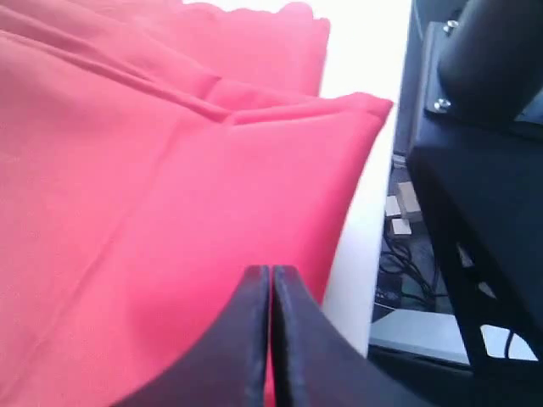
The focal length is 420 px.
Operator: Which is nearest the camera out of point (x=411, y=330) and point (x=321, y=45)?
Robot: point (x=321, y=45)
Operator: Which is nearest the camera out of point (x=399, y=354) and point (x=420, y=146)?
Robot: point (x=420, y=146)
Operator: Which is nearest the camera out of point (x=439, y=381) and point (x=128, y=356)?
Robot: point (x=128, y=356)
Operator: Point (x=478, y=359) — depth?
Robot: ~38.7 centimeters
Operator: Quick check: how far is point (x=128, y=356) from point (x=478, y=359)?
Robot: ~32.2 centimeters
